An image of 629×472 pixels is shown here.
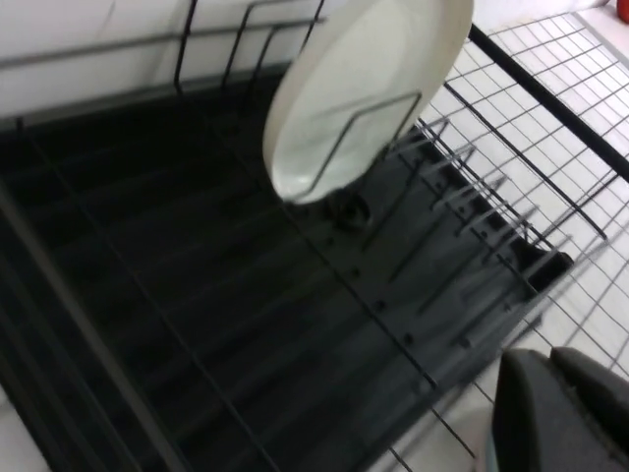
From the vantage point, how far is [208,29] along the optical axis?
45.1 cm

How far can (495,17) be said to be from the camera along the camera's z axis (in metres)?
0.81

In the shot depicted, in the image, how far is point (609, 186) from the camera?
714 mm

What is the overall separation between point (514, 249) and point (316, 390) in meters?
0.27

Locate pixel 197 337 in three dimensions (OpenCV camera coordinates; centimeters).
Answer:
(-7.3, 5.9, 36.4)

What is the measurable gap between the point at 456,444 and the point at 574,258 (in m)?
0.27

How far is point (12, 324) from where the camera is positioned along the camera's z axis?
11.88 inches

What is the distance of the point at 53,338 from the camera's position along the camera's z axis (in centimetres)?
31.3

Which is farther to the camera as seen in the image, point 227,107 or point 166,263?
point 227,107

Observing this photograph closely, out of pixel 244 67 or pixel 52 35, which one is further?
pixel 244 67

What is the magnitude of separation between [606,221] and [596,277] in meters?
0.10

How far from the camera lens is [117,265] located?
1.219ft

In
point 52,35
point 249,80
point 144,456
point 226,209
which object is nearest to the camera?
point 144,456

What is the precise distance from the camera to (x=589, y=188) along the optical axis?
0.68m

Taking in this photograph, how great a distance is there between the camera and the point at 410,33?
40.9cm

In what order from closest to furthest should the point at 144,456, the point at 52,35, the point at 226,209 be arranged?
the point at 144,456 < the point at 52,35 < the point at 226,209

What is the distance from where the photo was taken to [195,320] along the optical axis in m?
0.37

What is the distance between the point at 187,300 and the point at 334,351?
0.337 ft

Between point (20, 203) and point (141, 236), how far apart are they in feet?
0.24

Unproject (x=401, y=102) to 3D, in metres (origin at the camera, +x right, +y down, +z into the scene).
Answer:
(0.065, -0.106, 0.459)

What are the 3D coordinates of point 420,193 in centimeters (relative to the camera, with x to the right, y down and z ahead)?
(9.4, -4.4, 54.5)

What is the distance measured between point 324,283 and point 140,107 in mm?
196
